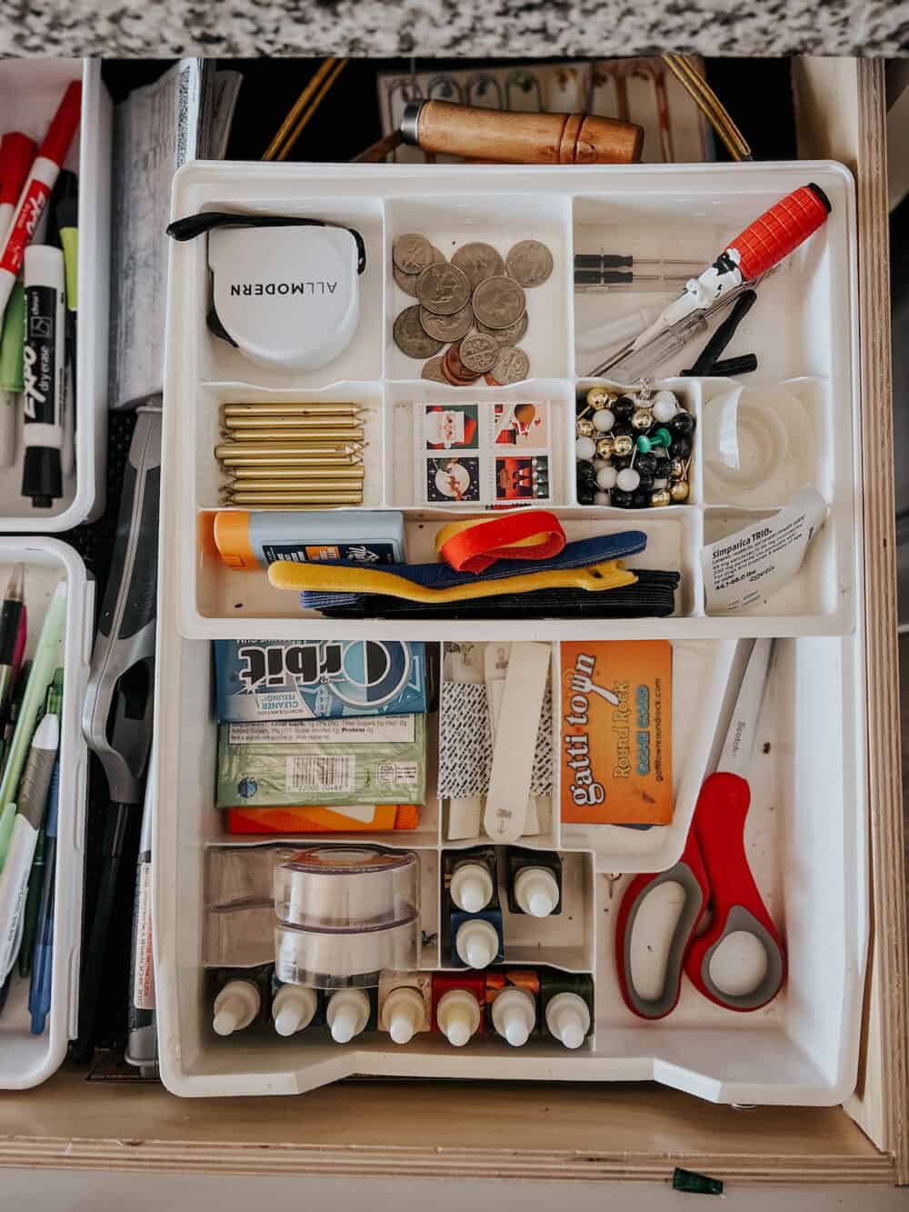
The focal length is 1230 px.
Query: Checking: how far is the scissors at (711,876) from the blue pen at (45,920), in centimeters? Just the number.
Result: 30.9
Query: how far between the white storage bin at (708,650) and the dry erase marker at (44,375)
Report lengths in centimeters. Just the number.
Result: 33.7
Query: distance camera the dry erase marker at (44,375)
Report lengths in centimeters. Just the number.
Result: 57.9
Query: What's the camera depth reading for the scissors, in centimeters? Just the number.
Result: 56.9
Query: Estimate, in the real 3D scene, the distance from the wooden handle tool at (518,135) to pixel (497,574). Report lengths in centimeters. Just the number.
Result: 20.2
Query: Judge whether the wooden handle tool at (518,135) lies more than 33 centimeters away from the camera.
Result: yes
